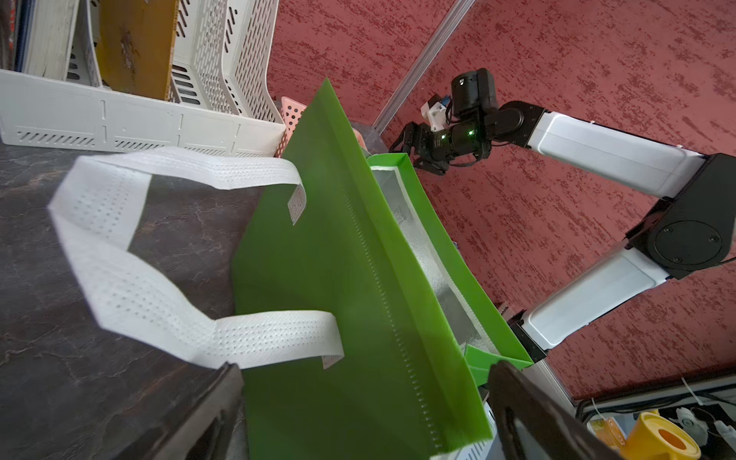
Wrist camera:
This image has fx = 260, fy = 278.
> How far above or below the gripper's pointing line does the white strap at (x=139, y=305) sit in the in-hand camera? Tell me briefly.
2.4 cm up in the wrist view.
> What's the horizontal offset of the green fabric at (x=395, y=403) from the tool tip in this view? Tell me briefly.
Best guess: 1.4 cm to the right.
> Along the approach vector, what's the offset from the TCP to the green fabric at (x=395, y=403)? Tell me briefly.
Roughly 1.2 cm ahead of the tips.
> Which way should I jog the tool to line it up with the white strap at (x=139, y=305), left or right? Tell me briefly.
Left, as far as I can tell.
